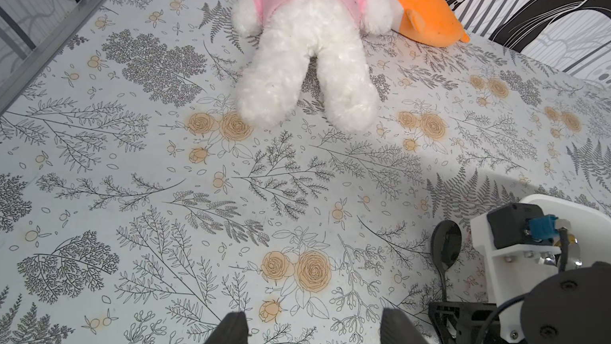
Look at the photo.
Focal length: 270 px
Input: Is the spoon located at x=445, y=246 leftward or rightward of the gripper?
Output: Right
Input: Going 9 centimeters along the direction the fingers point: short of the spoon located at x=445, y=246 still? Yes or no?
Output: Yes
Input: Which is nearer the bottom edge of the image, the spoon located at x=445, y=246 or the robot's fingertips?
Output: The robot's fingertips
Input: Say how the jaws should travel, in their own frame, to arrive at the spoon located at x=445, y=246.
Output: 15.3 centimeters to the right, 12.3 centimeters down, 17.3 centimeters forward
